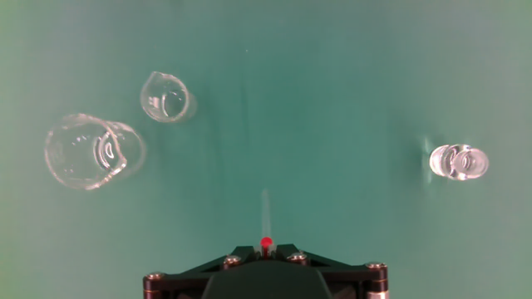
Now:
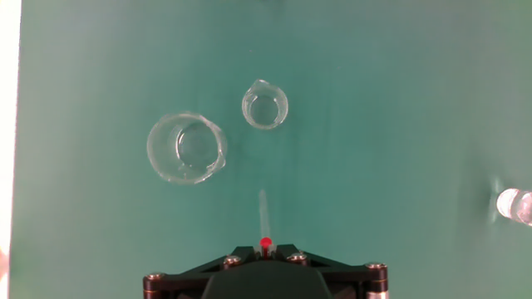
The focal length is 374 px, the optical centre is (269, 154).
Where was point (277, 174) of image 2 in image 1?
[198, 166]
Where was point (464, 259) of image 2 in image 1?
[404, 224]
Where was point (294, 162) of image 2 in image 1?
[214, 151]
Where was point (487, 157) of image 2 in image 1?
[411, 116]
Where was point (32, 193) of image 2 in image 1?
out of view
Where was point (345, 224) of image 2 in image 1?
[276, 207]
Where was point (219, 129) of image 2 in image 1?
[127, 129]
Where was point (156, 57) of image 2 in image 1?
[57, 67]
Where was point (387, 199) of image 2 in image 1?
[315, 175]
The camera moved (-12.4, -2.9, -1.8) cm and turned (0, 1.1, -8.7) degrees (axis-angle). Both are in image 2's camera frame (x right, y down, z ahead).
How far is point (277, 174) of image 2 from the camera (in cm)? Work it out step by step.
In image 1: (198, 166)
Lens distortion: small
With the camera's turn undone = (198, 166) rotated by (0, -1.1, 8.7) degrees = (190, 155)
Parallax in x = 190 - 277 = -87 px
Pixels from centre = 190 - 269 = -79 px
Depth = (focal length · move right - pixels from centre · move ahead) / parallax = (374 · (-12.4) - (-79) · (-1.8)) / (-87) = (-4637.6 - 142.2) / (-87) = -4779.8 / (-87) = 54.9 cm
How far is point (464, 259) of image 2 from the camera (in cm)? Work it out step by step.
In image 1: (404, 224)
Lens distortion: small
With the camera's turn undone = (404, 224) rotated by (0, -1.1, 8.7) degrees = (384, 242)
Parallax in x = 384 - 464 = -80 px
Pixels from centre = 384 - 269 = 115 px
Depth = (focal length · move right - pixels from centre · move ahead) / parallax = (374 · (-12.4) - 115 · (-1.8)) / (-80) = (-4637.6 - (-207)) / (-80) = -4430.6 / (-80) = 55.4 cm
